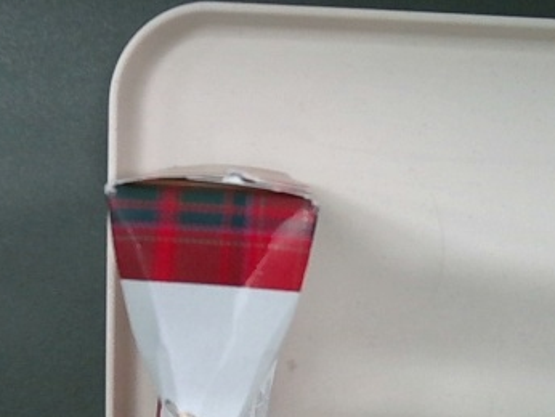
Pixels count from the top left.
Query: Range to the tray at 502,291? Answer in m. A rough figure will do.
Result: 0.24 m
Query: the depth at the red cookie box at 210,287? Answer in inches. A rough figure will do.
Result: 5 in
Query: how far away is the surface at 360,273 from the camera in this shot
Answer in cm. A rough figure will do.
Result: 23 cm
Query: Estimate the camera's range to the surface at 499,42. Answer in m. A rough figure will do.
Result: 0.23 m
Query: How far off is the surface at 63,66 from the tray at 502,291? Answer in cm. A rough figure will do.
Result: 18 cm
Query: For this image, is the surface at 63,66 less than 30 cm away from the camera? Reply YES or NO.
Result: YES
